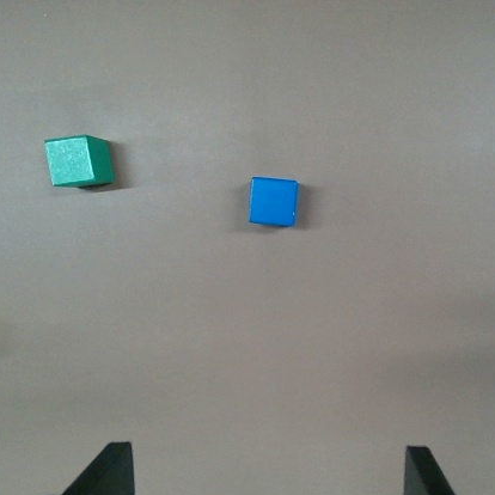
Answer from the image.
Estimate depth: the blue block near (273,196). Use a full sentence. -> The camera is separated from the blue block near (273,196) by 19.5 inches.
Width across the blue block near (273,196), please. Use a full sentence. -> Edge to edge, the blue block near (273,196) spans 1.9 inches.
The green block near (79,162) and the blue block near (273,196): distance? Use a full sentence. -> The Euclidean distance from the green block near (79,162) to the blue block near (273,196) measures 8.5 inches.
